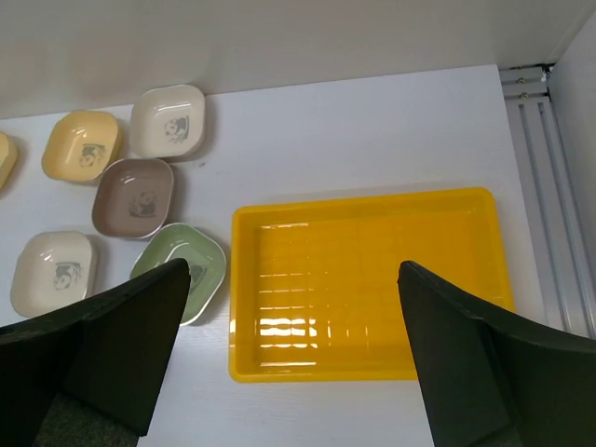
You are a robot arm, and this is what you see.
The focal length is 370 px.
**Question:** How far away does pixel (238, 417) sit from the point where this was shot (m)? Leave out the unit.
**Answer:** 0.526

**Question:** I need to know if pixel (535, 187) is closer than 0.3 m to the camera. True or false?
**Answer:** False

